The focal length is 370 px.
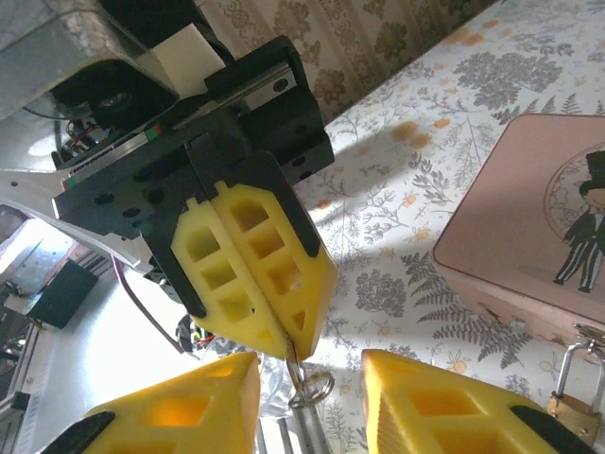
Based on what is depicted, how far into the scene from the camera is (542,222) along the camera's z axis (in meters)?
0.280

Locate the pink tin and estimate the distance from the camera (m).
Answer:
(529, 218), 0.287 m

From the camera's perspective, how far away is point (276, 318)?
12.2 cm

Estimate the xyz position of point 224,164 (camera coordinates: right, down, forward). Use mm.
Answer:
(-27, -21, 121)

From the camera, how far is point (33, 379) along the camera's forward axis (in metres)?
0.704

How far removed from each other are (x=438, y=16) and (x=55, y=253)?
876 millimetres

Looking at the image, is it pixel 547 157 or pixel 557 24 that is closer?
pixel 547 157

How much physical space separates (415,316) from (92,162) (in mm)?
334

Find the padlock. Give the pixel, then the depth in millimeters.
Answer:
(575, 408), 256 millimeters

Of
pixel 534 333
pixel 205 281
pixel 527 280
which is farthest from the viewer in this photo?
pixel 534 333

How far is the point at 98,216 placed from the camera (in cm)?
13.4

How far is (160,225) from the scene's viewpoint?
4.85 inches

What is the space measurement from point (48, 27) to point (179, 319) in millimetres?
563

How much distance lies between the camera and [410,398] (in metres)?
0.070

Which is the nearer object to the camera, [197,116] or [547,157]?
[197,116]

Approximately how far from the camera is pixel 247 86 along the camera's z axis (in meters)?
0.132

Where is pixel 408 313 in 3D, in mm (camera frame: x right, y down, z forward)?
(109, 91, 386)

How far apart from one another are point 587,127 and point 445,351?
229 mm

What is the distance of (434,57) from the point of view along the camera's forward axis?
620 millimetres
